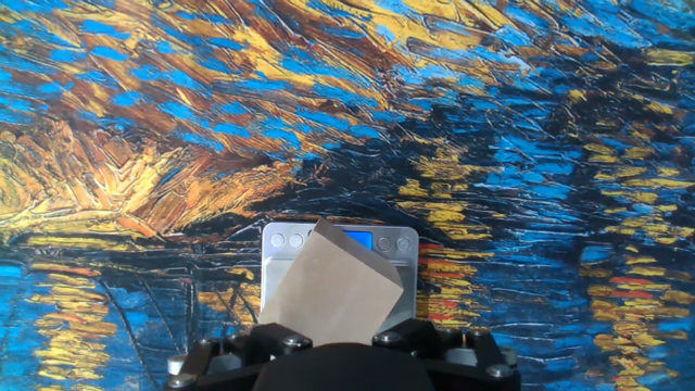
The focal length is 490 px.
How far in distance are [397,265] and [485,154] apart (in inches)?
3.71

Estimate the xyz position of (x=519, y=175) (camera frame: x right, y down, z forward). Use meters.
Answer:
(0.113, -0.010, 0.330)

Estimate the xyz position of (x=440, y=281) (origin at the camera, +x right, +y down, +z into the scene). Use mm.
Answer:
(61, 62, 335)

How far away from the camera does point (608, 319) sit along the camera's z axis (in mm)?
335

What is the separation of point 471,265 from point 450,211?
4.0cm

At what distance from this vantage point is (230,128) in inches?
12.89

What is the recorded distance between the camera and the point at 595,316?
13.20 inches

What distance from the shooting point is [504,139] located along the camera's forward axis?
328 mm

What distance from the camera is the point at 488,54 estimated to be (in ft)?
1.058

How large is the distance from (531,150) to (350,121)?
12.2cm

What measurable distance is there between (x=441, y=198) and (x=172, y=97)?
0.632ft

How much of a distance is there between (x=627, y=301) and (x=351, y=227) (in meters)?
0.194

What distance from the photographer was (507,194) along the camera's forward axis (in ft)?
1.083

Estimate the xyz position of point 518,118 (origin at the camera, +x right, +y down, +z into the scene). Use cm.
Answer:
(11.1, -4.8, 32.6)

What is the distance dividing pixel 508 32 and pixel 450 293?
178 millimetres

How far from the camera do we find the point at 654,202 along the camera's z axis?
0.328m

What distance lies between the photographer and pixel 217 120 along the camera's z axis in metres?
0.327

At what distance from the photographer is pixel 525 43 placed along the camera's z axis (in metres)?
0.322
